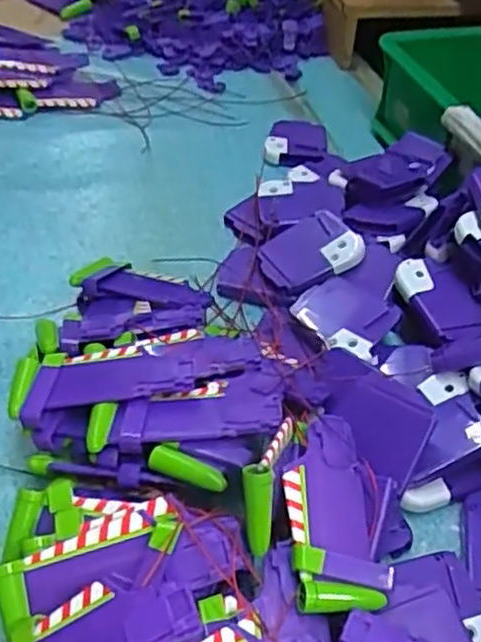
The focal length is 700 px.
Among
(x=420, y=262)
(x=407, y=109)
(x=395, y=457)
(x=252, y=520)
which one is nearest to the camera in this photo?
(x=252, y=520)

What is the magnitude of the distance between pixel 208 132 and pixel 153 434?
1.111 feet

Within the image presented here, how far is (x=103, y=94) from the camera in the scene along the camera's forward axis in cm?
63.9

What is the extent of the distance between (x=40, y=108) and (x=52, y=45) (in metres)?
0.092

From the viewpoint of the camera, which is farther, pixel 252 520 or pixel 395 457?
pixel 395 457

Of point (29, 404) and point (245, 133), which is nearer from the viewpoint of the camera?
point (29, 404)

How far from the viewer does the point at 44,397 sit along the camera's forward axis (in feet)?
1.123

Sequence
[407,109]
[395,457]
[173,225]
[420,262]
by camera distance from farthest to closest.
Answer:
[407,109], [173,225], [420,262], [395,457]

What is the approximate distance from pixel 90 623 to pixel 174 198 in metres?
0.334

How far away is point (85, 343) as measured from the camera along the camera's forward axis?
37.5 cm

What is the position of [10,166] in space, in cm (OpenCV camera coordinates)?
(-17.4, -11.7, 56.2)

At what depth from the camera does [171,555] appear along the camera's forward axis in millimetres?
277

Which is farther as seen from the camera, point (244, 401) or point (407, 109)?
point (407, 109)

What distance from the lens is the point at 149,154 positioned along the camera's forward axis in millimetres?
566

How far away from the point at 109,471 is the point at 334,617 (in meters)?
0.122

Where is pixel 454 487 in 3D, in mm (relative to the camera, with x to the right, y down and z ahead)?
(110, 86, 347)

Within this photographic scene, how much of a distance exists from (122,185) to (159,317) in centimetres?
17.6

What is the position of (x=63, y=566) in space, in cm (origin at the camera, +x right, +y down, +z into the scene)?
(-7.0, 9.8, 27.9)

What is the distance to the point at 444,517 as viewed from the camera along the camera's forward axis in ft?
1.138

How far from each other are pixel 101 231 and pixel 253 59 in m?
0.273

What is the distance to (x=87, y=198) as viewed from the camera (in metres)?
0.533

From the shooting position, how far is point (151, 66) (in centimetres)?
66.9

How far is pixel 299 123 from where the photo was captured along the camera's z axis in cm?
59.9
